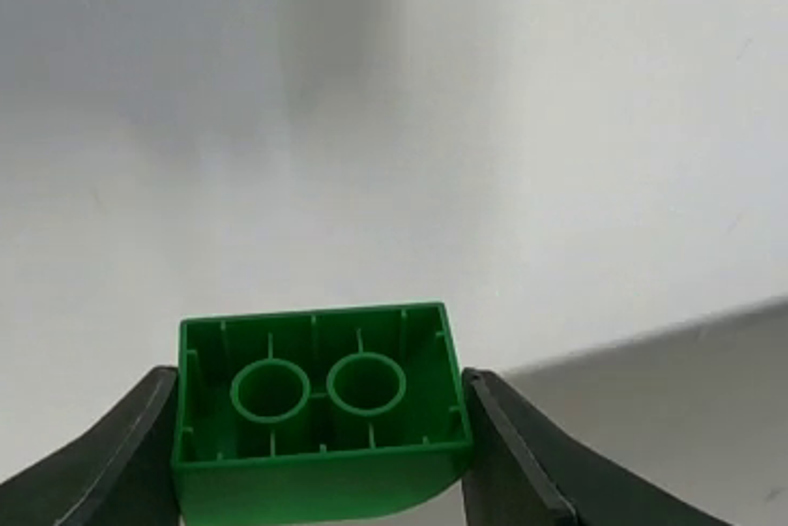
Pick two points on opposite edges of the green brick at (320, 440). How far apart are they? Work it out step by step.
True size ≈ 3.5 cm
Edges: (312, 313), (326, 518)
Size in pixels = √((326 - 312)² + (518 - 313)²) = 205 px
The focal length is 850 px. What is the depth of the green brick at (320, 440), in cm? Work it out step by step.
Distance = focal length · true size / size in pixels = 850 · 3.5 / 205 = 14.5 cm
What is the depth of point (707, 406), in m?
0.309
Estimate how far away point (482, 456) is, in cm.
13.1
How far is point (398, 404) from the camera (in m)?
0.135
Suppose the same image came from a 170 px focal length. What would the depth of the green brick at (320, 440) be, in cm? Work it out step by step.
Distance = focal length · true size / size in pixels = 170 · 3.5 / 205 = 2.9 cm
